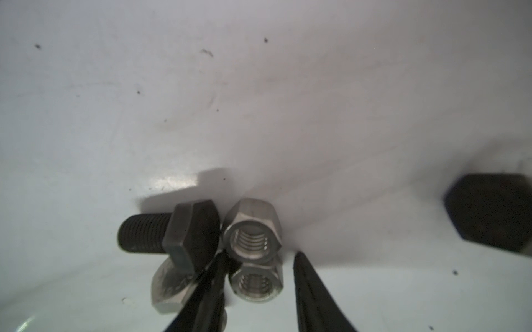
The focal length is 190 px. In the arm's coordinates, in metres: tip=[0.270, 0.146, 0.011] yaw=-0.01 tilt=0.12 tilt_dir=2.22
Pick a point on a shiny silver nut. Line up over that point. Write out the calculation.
Shiny silver nut: at (252, 231)
Spot straight below the gripper: (257, 263)
Error right in the image ≈ -0.001 m
Error up in the image ≈ 0.025 m
Image right, in the arm's axes = (cos(yaw), sin(yaw)) = (cos(-0.01), sin(-0.01)) = (1.000, -0.010)
Image up, in the arm's axes = (-sin(yaw), cos(yaw)) = (0.010, 1.000)
Move = error right × image right + error up × image up = -0.001 × (1.000, -0.010) + 0.025 × (0.010, 1.000) = (-0.001, 0.025) m
Goal = tip + move = (0.270, 0.146) + (-0.001, 0.025) = (0.269, 0.171) m
Distance to move = √((-0.001)² + 0.025²) = 0.025 m
Lined up already (within 0.02 m)? 0.025 ≥ 0.02, so no
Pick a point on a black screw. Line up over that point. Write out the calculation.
Black screw: at (143, 230)
Spot straight below the gripper: (257, 263)
Error right in the image ≈ -0.046 m
Error up in the image ≈ 0.028 m
Image right, in the arm's axes = (cos(yaw), sin(yaw)) = (cos(-0.01), sin(-0.01)) = (1.000, -0.010)
Image up, in the arm's axes = (-sin(yaw), cos(yaw)) = (0.010, 1.000)
Move = error right × image right + error up × image up = -0.046 × (1.000, -0.010) + 0.028 × (0.010, 1.000) = (-0.046, 0.028) m
Goal = tip + move = (0.270, 0.146) + (-0.046, 0.028) = (0.224, 0.174) m
Distance to move = √((-0.046)² + 0.028²) = 0.054 m
Lined up already (within 0.02 m)? 0.054 ≥ 0.02, so no
